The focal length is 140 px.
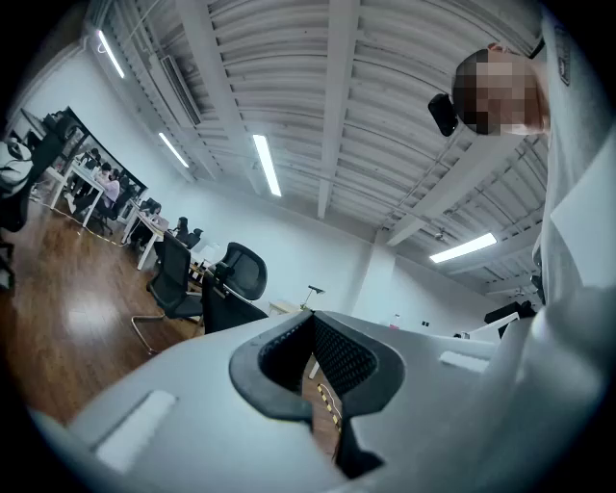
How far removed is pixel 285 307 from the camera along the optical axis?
195.4 centimetres

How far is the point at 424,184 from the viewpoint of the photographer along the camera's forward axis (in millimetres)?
1633

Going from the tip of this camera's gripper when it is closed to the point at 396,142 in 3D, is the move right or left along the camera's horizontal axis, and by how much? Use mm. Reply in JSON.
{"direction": "right", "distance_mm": 1005}

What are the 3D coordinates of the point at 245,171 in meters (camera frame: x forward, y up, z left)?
(2.650, 1.436, 1.304)

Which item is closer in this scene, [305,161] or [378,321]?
[305,161]

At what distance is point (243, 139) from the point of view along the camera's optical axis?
208.2 centimetres

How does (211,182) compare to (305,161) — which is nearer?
(305,161)

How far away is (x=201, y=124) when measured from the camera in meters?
2.094

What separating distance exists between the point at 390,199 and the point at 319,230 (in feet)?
5.219

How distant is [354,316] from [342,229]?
5.817 ft

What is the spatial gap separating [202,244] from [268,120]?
3073 mm

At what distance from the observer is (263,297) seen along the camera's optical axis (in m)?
2.752

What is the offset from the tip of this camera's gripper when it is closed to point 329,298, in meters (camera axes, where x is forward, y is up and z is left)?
(2.639, -1.068, -0.379)

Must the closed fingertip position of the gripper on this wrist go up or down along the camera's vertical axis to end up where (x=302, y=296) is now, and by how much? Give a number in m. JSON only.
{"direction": "down", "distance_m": 1.011}

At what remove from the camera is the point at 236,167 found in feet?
10.542

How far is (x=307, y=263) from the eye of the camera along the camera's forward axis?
2984 mm

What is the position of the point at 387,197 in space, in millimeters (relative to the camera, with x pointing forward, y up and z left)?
(2215, 747, -1295)

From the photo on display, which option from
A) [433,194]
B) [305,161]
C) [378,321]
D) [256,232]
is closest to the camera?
[433,194]

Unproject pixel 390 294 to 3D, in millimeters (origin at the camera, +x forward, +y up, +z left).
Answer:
(2757, -1100, -1698)

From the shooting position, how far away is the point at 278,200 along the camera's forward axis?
3337mm

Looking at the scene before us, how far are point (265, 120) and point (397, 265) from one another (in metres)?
3.711

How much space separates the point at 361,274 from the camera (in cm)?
289.1

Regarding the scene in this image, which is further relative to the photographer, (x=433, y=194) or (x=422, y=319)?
(x=422, y=319)

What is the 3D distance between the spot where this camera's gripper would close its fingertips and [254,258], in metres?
0.519

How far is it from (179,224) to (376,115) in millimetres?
3718

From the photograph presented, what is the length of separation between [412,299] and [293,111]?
13.225ft

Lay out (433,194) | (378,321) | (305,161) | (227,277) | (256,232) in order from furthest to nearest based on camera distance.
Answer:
(256,232)
(378,321)
(305,161)
(433,194)
(227,277)
